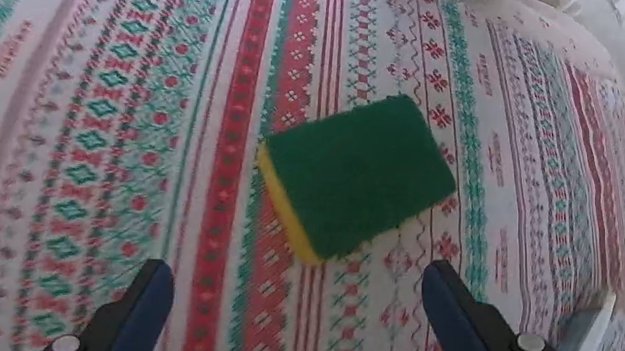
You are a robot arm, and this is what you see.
width of the green-and-yellow sponge? Spell it out.
=> Six centimetres
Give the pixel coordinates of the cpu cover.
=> Not in frame
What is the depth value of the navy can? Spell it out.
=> Not visible
